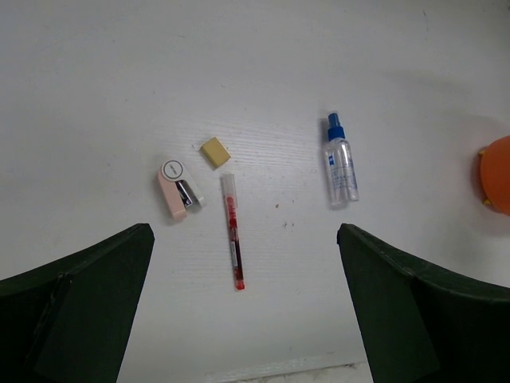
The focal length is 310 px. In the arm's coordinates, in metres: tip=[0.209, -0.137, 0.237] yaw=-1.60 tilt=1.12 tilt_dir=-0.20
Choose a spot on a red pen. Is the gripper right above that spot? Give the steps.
Red pen: pixel (227, 179)
Where the gripper would land: (186, 248)
Offset right in the image ≈ 0.046 m
Offset up in the image ≈ 0.083 m
Image right, in the arm's axes = (cos(yaw), sin(yaw)) = (cos(-1.60), sin(-1.60)) = (-0.029, -1.000)
Image up, in the arm's axes = (-sin(yaw), cos(yaw)) = (1.000, -0.029)
Move = offset right × image right + offset up × image up = 0.046 × (-0.029, -1.000) + 0.083 × (1.000, -0.029) = (0.082, -0.048) m
New position = tip + move = (0.209, -0.137) + (0.082, -0.048) = (0.291, -0.185) m
Length of the move = √(0.082² + (-0.048)²) = 0.095 m
Lined up (within 0.02 m)? 0.095 ≥ 0.02, so no
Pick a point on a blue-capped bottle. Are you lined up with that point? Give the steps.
Blue-capped bottle: pixel (343, 183)
Where the gripper would land: (186, 248)
Offset right in the image ≈ 0.203 m
Offset up in the image ≈ 0.088 m
Image right, in the arm's axes = (cos(yaw), sin(yaw)) = (cos(-1.60), sin(-1.60)) = (-0.029, -1.000)
Image up, in the arm's axes = (-sin(yaw), cos(yaw)) = (1.000, -0.029)
Move = offset right × image right + offset up × image up = 0.203 × (-0.029, -1.000) + 0.088 × (1.000, -0.029) = (0.082, -0.206) m
New position = tip + move = (0.209, -0.137) + (0.082, -0.206) = (0.291, -0.343) m
Length of the move = √(0.082² + (-0.206)²) = 0.222 m
Lined up (within 0.02 m)? 0.222 ≥ 0.02, so no
